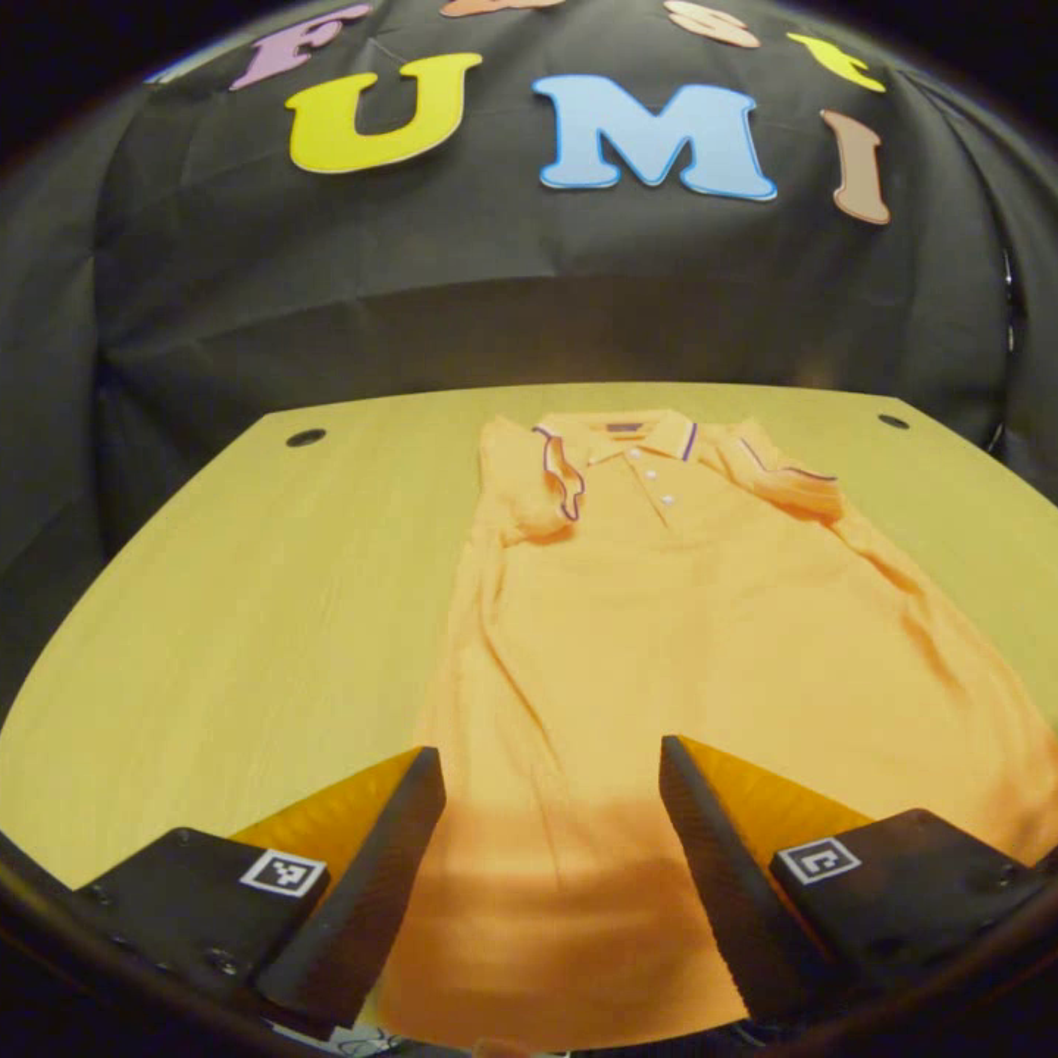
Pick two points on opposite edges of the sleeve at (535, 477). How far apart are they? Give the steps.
Actual span ≈ 8.7 cm
Edges: (481, 477), (581, 477)
Apparent span = 581 - 481 = 100 px
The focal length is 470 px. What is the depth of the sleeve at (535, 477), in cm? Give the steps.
Distance from the camera = focal length · actual span / apparent span = 470 · 8.7 / 100 = 40.9 cm
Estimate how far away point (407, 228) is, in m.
0.543
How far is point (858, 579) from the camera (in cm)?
27.9
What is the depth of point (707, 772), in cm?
11.4
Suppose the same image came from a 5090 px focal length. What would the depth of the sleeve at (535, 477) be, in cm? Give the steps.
Distance from the camera = focal length · actual span / apparent span = 5090 · 8.7 / 100 = 442.8 cm
